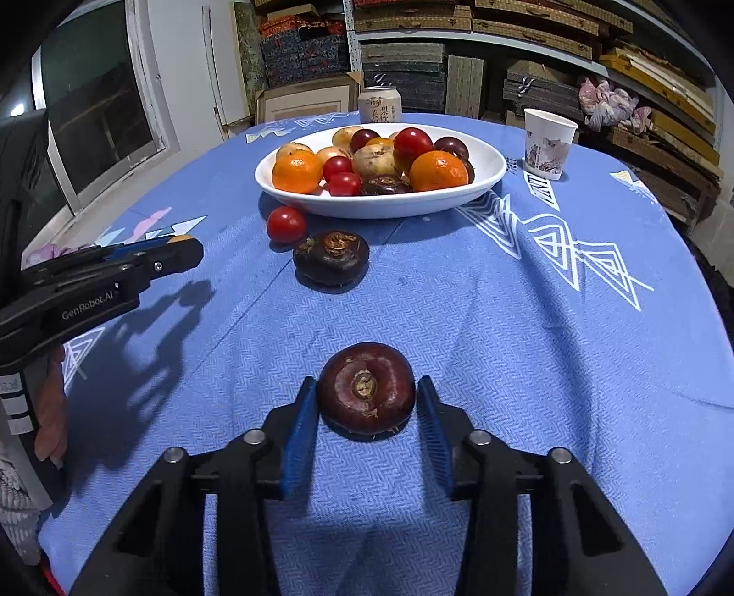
Which border of the image, right or left, is farther from the paper cup?
Answer: left
If the column index for the dark brown chestnut-like fruit at [365, 389] were accidentally copied from the paper cup, would it be too large or too small, with columns numbered left to right?
Answer: too large
If the camera focused exactly on the paper cup, would the dark brown chestnut-like fruit at [365, 389] be blurred because it lies behind the focus or in front of the focus?
Answer: in front of the focus
The white plate at [490, 166] would linger in the frame longest under a pan in which direction, right or left?
Answer: right
Which side of centre would the white plate at [490, 166] appear on in a copy of this photo wrongly mirrored left-to-right once, left or right?
Answer: left
